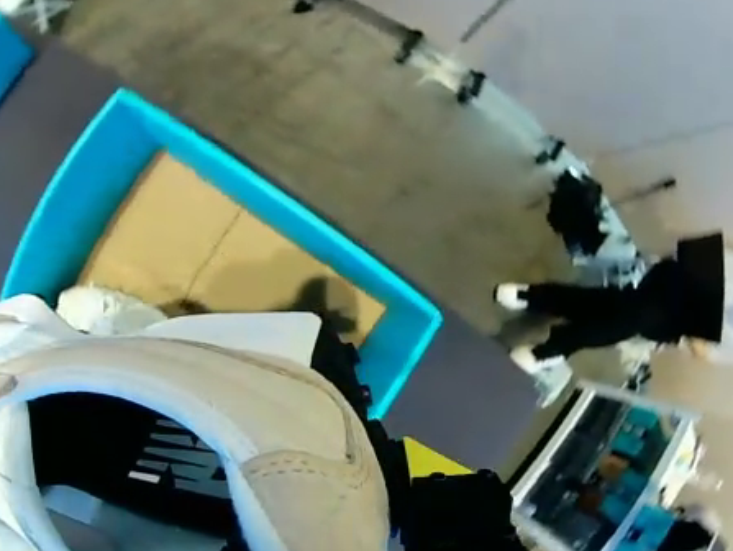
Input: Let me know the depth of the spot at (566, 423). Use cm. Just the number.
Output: 139.1
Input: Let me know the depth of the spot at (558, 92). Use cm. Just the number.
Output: 111.0
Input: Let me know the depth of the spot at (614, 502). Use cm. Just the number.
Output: 88.0
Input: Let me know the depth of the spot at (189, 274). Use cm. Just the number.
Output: 36.6
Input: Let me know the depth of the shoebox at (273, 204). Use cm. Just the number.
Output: 28.2
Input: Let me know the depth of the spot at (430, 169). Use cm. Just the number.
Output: 130.9
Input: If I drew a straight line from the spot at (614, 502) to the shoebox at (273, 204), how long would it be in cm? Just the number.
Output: 154.0
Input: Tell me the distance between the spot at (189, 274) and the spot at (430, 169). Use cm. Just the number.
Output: 112.7
